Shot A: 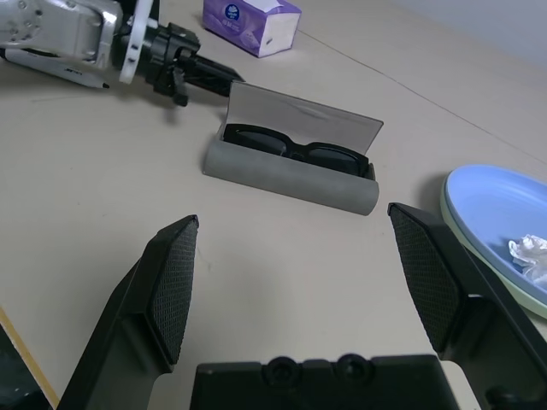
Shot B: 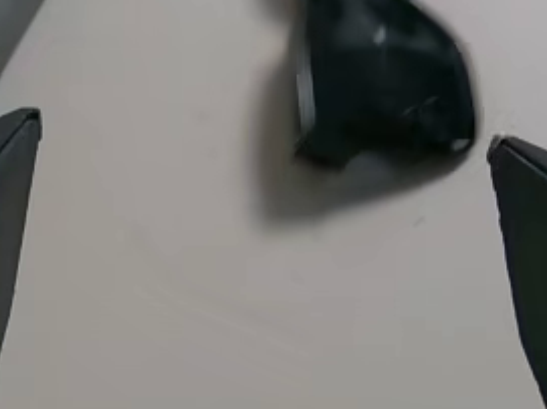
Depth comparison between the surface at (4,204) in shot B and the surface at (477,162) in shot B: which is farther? the surface at (477,162) in shot B
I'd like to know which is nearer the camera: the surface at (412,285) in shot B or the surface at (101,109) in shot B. the surface at (412,285) in shot B
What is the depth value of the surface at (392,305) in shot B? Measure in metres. 0.189 metres
